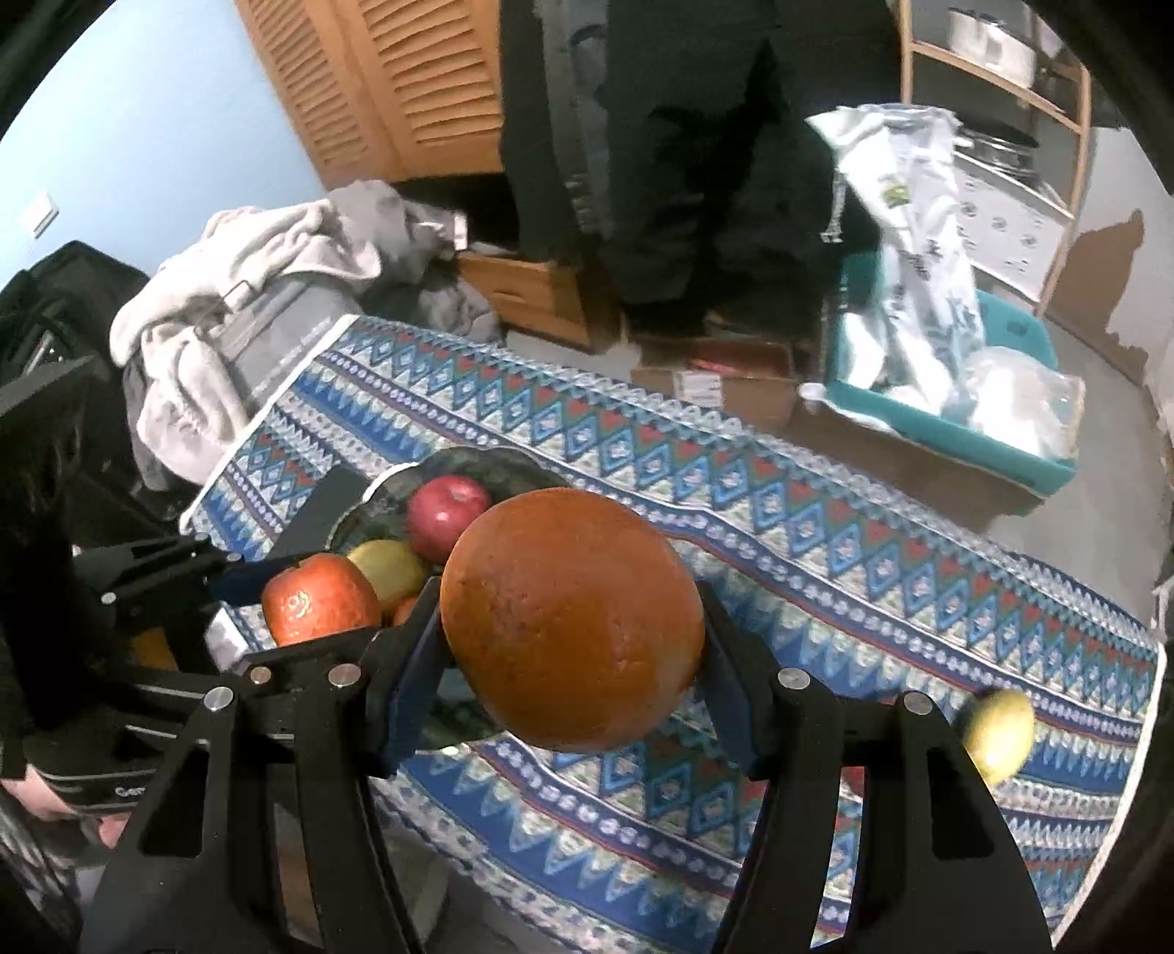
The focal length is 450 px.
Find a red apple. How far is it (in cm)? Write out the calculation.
Position in the image: (446, 505)
Opposite edges: (412, 548), (470, 478)
Size in pixels = sqrt((470 - 412)^2 + (548 - 478)^2) = 91 px
Physical size: about 7.2 cm
Depth = focal length * physical size / size in pixels = 450 * 7.2 / 91 = 35.6 cm
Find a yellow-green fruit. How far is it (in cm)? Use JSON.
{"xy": [389, 564], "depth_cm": 32.5}
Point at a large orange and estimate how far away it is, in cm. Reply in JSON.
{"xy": [572, 621], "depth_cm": 7.5}
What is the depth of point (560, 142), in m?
0.460
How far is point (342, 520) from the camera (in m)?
0.361
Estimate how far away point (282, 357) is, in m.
0.545
